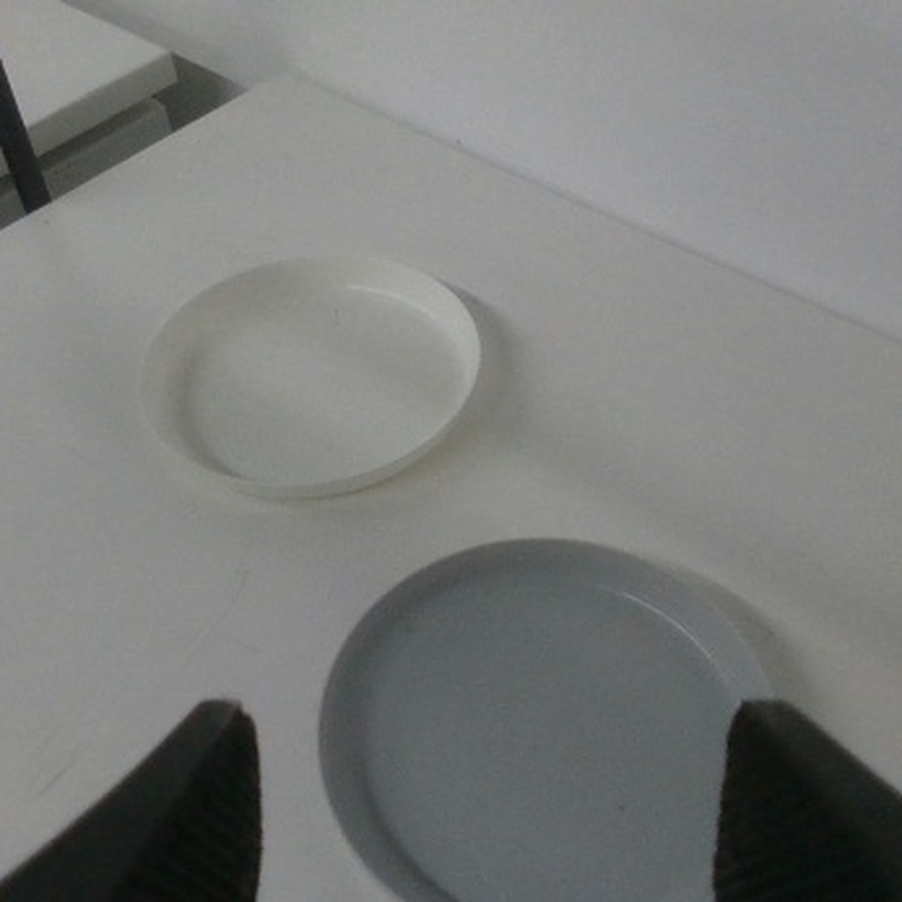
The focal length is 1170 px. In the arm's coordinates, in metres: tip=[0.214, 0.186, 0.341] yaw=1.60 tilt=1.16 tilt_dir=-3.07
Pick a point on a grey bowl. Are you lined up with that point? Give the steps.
Grey bowl: pixel (541, 726)
Where the gripper would land if lowered vertically: below the image
Gap right in the image ≈ 0.012 m
Gap up in the image ≈ 0.215 m
Image right, in the arm's axes = (cos(yaw), sin(yaw)) = (cos(1.60), sin(1.60)) = (-0.029, 1.000)
Image up, in the arm's axes = (-sin(yaw), cos(yaw)) = (-1.000, -0.029)
Move = gap right · image right + gap up · image up = 0.012 · (-0.029, 1.000) + 0.215 · (-1.000, -0.029) = (-0.215, 0.006) m
Goal = tip + move = (0.214, 0.186) + (-0.215, 0.006) = (-0.001, 0.192) m
Distance to move = √((-0.215)² + 0.006²) = 0.215 m
Lined up (within 0.02 m)? 0.215 ≥ 0.02, so no
